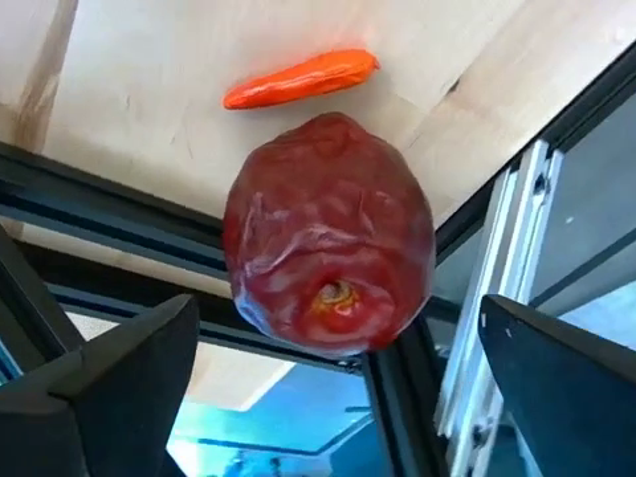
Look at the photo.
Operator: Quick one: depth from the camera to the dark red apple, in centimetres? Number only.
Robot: 12.3
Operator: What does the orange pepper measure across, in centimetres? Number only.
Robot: 1.3
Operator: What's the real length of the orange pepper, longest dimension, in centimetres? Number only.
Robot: 6.0
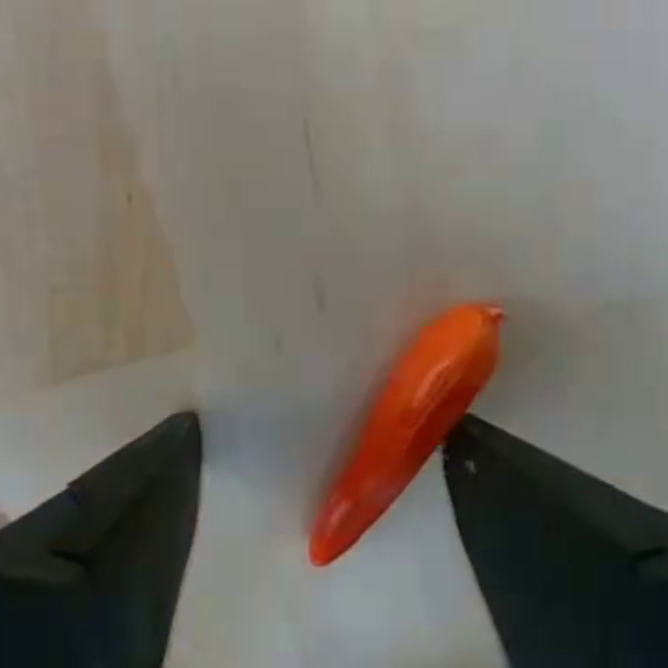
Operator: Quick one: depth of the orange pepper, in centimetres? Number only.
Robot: 9.9
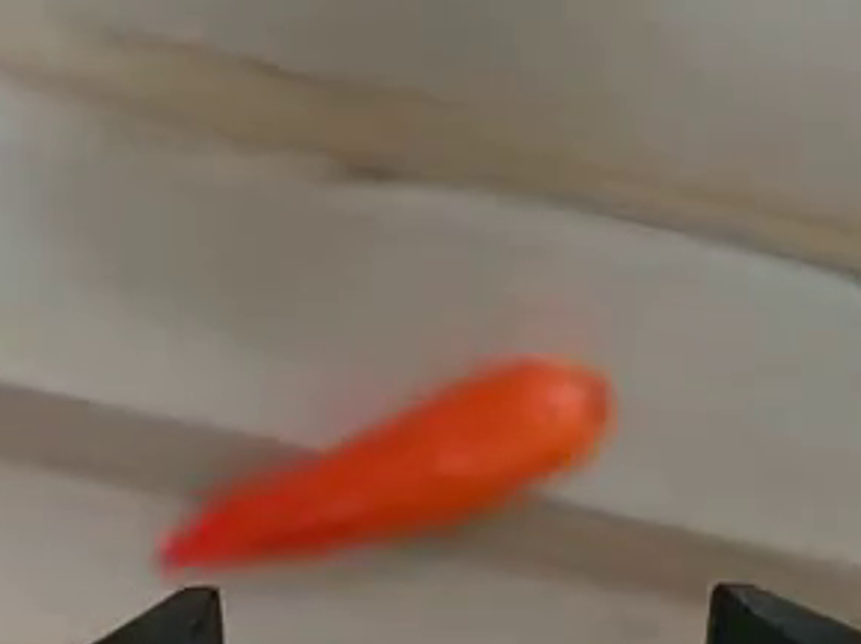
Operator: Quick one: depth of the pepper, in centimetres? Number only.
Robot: 11.1
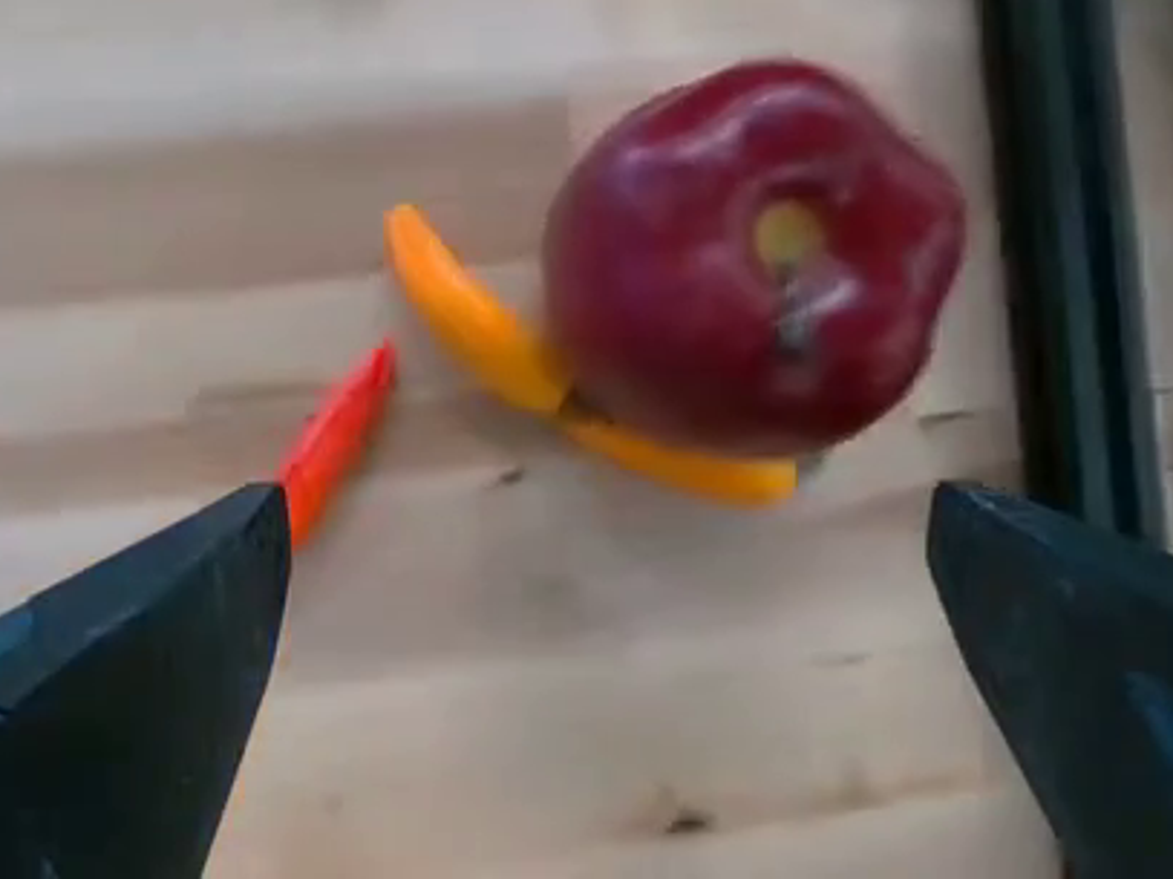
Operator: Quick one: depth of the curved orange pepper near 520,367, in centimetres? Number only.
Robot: 19.9
